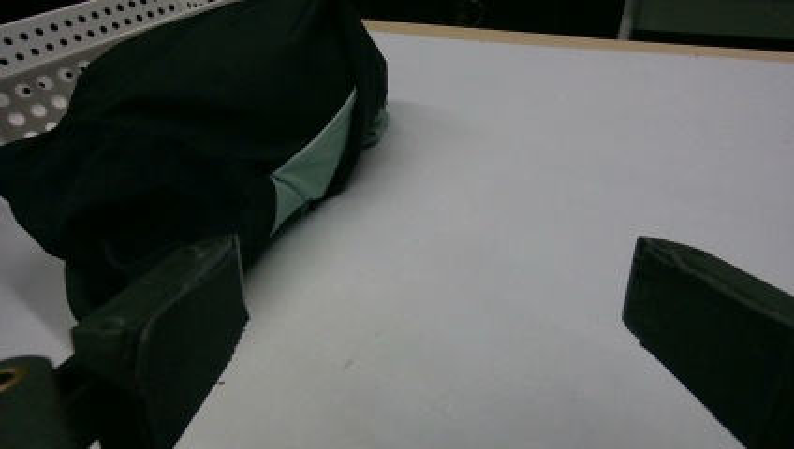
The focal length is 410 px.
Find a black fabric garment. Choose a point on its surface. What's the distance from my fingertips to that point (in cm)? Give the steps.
Where the fingertips would meet: at (428, 247), depth ≈ 11.2 cm
Black fabric garment: at (210, 96), depth ≈ 20.1 cm
Forward = object depth - fingertip depth = 20.1 - 11.2 = 8.9 cm
Right of the fingertips ≈ -10.1 cm
Down from the fingertips ≈ -7.0 cm
Straight-line distance = sqrt(forward^2 + right^2 + down^2) = sqrt(8.9^2 + (-10.1)^2 + (-7.0)^2) = 15.2 cm
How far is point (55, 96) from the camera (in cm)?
31.2
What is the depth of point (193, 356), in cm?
6.8
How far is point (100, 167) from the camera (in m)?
0.18
